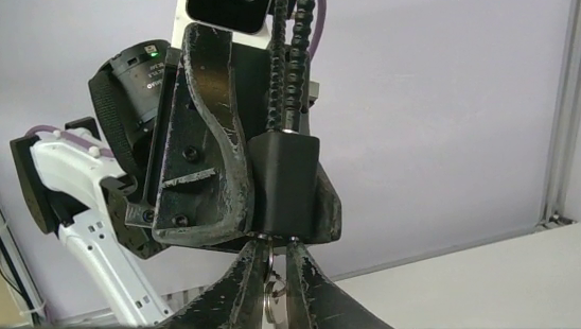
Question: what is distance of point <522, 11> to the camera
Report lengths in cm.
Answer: 79.5 centimeters

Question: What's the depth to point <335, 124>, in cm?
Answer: 79.0 centimeters

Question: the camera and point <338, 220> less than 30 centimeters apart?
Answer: yes

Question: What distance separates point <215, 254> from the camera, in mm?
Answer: 829 millimeters

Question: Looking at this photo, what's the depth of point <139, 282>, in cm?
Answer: 50.6 centimeters

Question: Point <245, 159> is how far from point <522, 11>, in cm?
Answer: 80.9 centimeters

